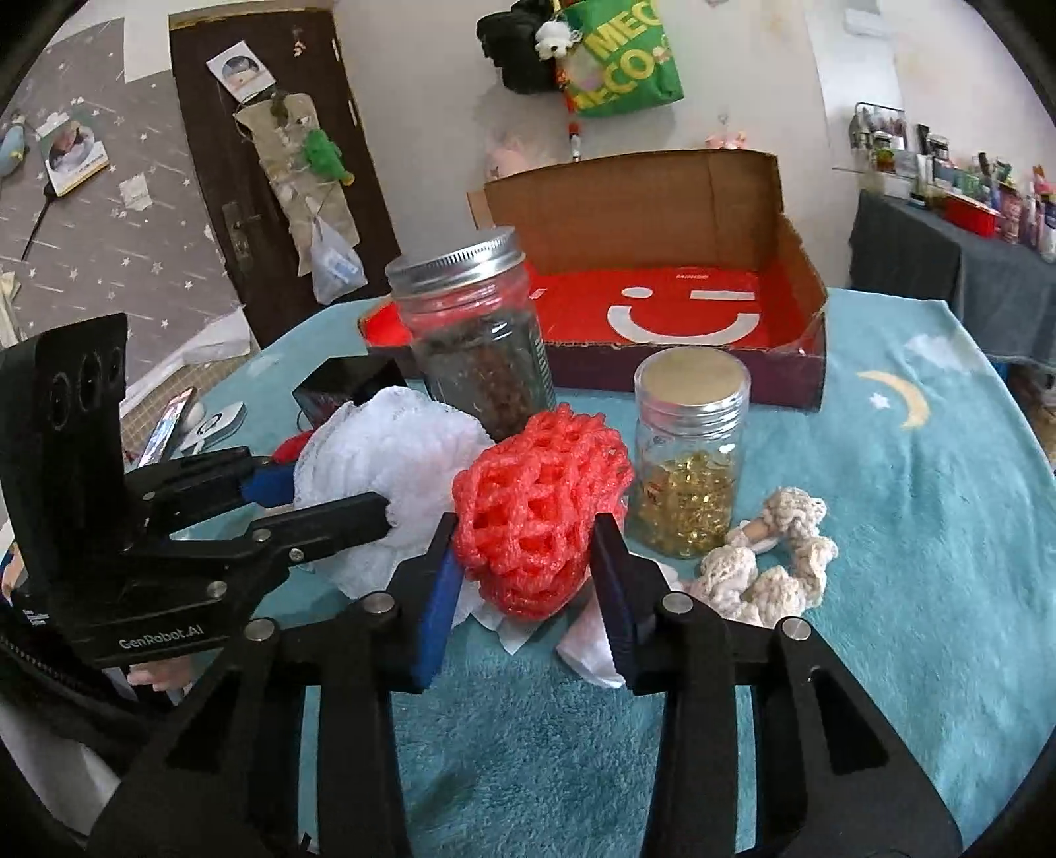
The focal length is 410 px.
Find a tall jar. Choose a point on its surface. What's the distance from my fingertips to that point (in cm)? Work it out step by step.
Where the fingertips would meet: at (527, 533), depth ≈ 12.9 cm
Tall jar: at (467, 311), depth ≈ 14.5 cm
Ahead = object depth − fingertip depth = 14.5 − 12.9 = 1.6 cm
Right of the fingertips ≈ -2.2 cm
Down from the fingertips ≈ -7.7 cm
Total distance = √(ahead² + right² + down²) = √(1.6² + (-2.2)² + (-7.7)²) = 8.2 cm
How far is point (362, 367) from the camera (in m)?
0.23
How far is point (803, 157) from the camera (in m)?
0.79
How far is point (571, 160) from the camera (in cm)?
114.5
